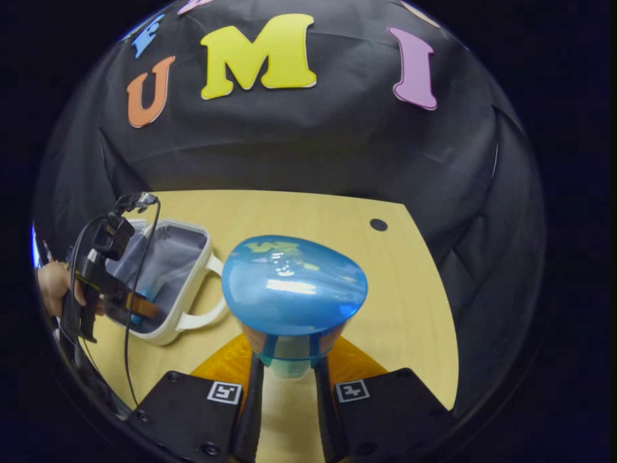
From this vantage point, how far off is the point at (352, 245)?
529 mm
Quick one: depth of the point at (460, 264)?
928 mm
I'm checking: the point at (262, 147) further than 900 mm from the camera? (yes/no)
No
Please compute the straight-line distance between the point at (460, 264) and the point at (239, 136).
1152 mm
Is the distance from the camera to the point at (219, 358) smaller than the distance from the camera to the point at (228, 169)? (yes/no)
Yes
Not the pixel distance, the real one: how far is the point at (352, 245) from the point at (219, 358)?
469 mm
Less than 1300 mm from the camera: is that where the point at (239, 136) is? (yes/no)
Yes
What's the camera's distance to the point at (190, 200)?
636 mm
